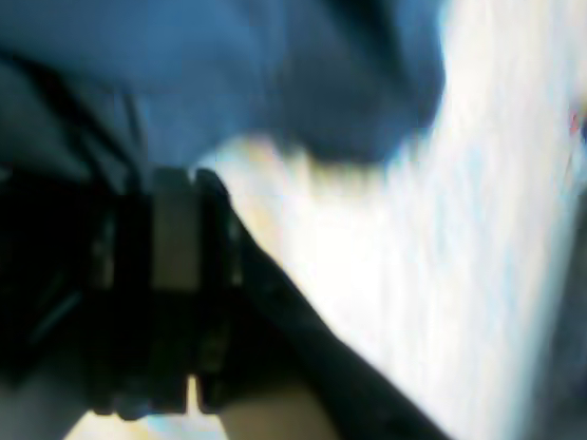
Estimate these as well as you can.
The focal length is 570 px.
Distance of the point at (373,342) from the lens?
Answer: The point at (373,342) has a depth from the camera of 0.332 meters.
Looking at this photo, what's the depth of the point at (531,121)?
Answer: The point at (531,121) sits 0.618 meters from the camera.
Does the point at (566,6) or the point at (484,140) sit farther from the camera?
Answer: Of the point at (566,6) and the point at (484,140), the one sitting further away is the point at (566,6).
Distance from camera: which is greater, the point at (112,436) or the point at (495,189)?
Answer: Comparing the point at (495,189) and the point at (112,436), the more distant object is the point at (495,189).
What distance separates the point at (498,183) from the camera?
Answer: The picture puts the point at (498,183) at a depth of 0.547 meters.
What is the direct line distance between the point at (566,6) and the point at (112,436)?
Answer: The point at (566,6) and the point at (112,436) sit about 0.643 meters from each other.
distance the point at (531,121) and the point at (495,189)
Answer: Measured point to point, the point at (531,121) and the point at (495,189) are 0.120 meters apart.
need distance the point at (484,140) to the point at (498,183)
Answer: The actual distance between the point at (484,140) and the point at (498,183) is close to 0.093 meters.
